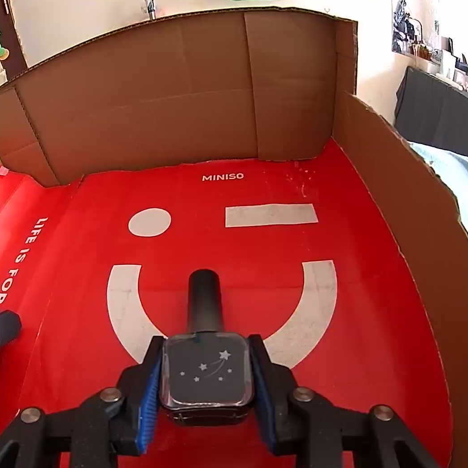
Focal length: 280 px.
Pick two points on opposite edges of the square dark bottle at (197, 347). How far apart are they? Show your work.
Physical size ≈ 3.3 cm
Edges: (163, 347), (249, 347)
Size in the image = 249 - 163 = 86 px
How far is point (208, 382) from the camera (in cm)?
9.2
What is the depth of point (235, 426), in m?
0.107
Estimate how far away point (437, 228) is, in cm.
8.2
